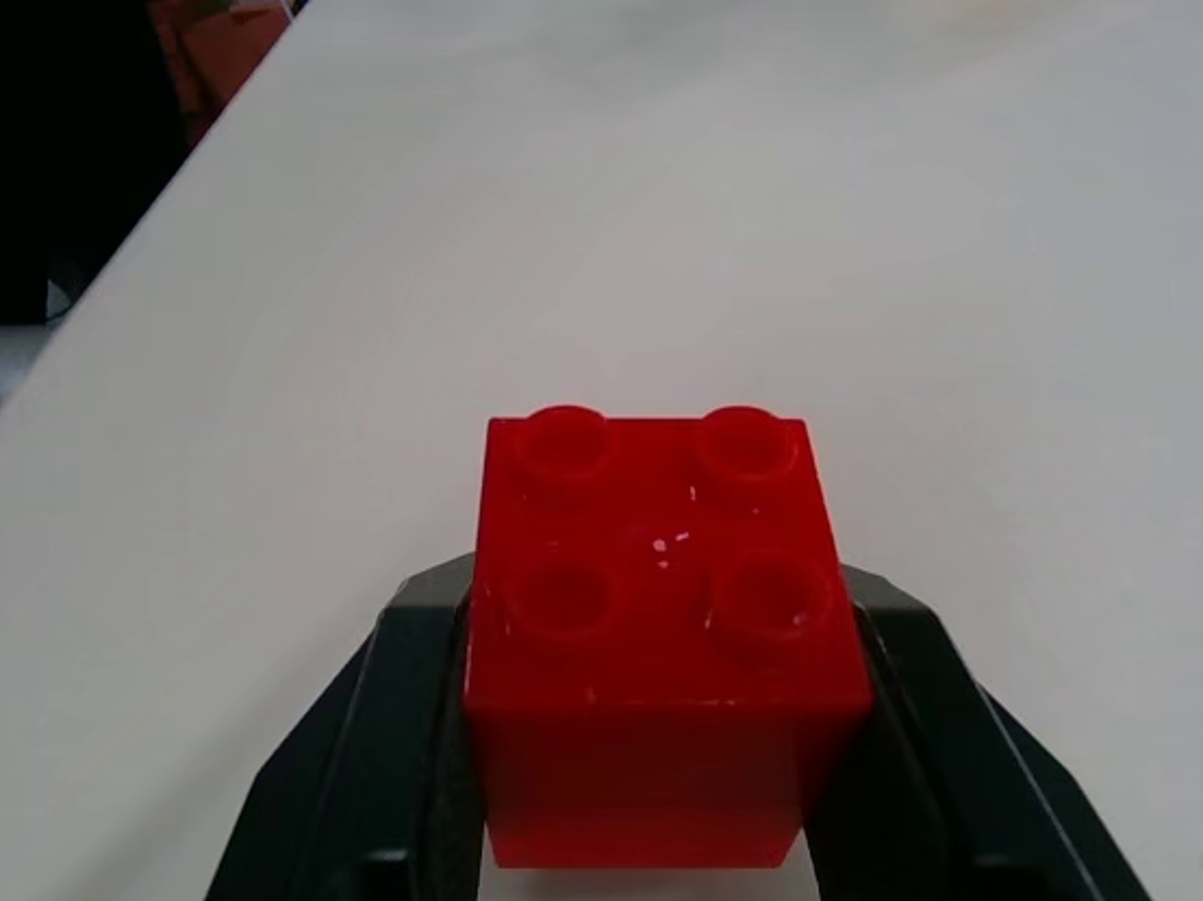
Say the depth of the red cube. In millimetres, please.
69
Hey, how wide's the red cube? In millimetres, please.
31
